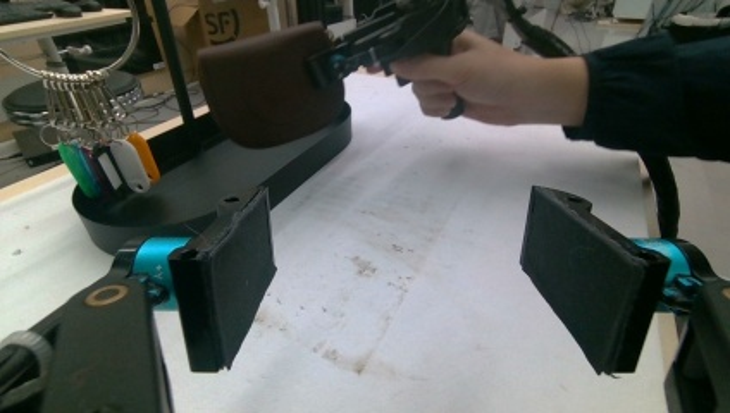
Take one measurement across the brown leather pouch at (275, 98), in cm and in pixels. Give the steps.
Physical size ≈ 7.9 cm
Endpoints: (260, 36), (286, 141)
Size in pixels = √((286 - 260)² + (141 - 36)²) = 108 px
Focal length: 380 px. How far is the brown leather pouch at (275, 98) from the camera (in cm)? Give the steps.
Distance = focal length × physical size / size in pixels = 380 × 7.9 / 108 = 27.8 cm
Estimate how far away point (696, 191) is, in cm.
150.3
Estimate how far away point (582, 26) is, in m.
2.677
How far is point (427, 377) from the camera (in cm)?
19.3
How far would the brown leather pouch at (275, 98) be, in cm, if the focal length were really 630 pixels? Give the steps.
Distance = focal length × physical size / size in pixels = 630 × 7.9 / 108 = 46.1 cm
